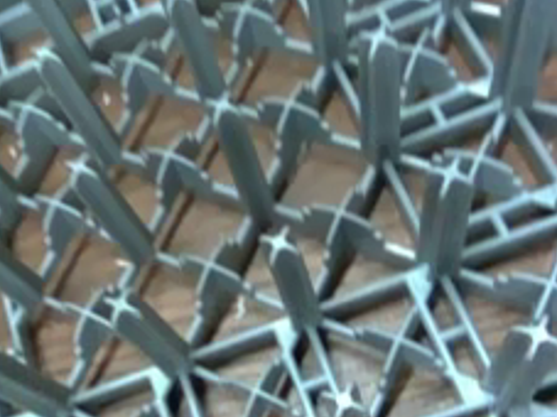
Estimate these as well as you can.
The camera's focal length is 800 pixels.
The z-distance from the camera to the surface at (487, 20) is 36cm.
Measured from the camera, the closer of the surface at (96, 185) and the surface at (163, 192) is the surface at (96, 185).
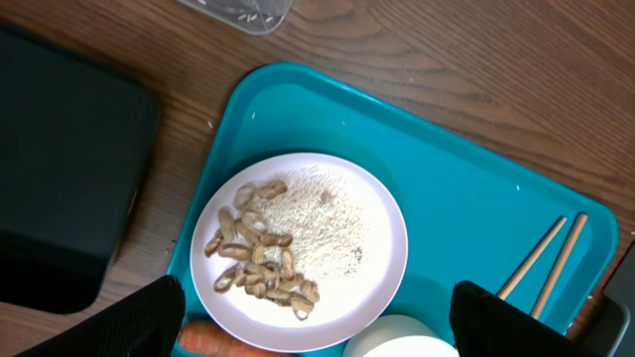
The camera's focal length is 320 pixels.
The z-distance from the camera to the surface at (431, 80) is 28cm.
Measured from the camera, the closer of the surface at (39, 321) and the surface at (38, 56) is the surface at (38, 56).
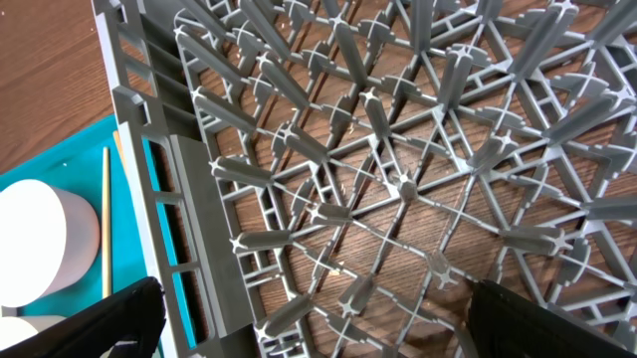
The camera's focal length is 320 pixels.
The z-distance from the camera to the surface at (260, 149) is 30cm.
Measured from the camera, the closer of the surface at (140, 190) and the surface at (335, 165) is the surface at (140, 190).
